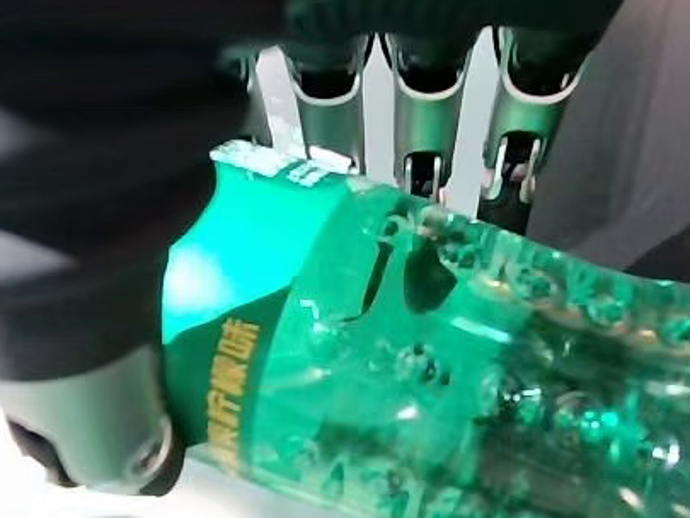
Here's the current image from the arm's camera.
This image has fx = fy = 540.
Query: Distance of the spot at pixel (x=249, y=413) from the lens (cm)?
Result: Estimated at 10.1 centimeters.
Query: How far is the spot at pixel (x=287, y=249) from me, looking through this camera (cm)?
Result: The spot at pixel (x=287, y=249) sits about 10.6 centimeters away.
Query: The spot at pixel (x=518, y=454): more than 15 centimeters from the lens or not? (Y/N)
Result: N
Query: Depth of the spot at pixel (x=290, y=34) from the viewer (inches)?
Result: 2.5 inches or so.
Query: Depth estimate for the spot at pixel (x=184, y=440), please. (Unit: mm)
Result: Depth: 105 millimeters.
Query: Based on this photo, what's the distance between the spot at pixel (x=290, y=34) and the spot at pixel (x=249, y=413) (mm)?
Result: About 67 millimeters.
